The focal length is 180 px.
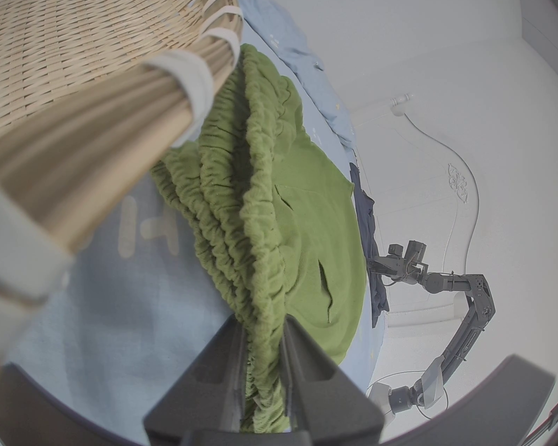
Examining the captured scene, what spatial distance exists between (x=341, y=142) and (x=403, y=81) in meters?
1.08

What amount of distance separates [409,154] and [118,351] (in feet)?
4.33

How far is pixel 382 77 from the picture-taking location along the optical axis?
118.3 centimetres

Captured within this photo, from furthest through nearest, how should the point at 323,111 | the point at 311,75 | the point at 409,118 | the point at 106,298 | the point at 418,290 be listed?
the point at 409,118
the point at 418,290
the point at 323,111
the point at 311,75
the point at 106,298

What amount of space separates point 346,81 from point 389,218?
1.34 metres

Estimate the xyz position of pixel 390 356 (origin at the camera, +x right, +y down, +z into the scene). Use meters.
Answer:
(0.598, 0.696, 0.750)

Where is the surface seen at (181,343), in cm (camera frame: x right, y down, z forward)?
(-4.6, 5.9, 7.1)

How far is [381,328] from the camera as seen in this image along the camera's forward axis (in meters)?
0.71

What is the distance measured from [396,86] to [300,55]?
124.1 centimetres

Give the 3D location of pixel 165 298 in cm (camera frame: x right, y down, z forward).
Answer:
(-5.2, 3.6, 7.1)

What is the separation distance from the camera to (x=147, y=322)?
0.198ft

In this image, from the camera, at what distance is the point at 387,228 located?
947 mm

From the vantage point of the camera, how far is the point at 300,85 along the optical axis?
459mm

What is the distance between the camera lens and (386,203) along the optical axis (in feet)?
3.20

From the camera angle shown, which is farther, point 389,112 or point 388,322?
point 389,112

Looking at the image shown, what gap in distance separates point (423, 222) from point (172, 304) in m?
1.12

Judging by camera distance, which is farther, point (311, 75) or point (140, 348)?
point (311, 75)

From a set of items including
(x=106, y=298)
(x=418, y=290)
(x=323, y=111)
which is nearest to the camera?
(x=106, y=298)

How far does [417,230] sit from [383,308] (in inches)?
20.51

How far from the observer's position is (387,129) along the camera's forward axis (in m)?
1.04

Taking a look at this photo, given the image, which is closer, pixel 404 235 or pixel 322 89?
pixel 322 89

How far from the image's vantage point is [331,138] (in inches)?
23.61

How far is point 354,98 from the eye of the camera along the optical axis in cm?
131.0
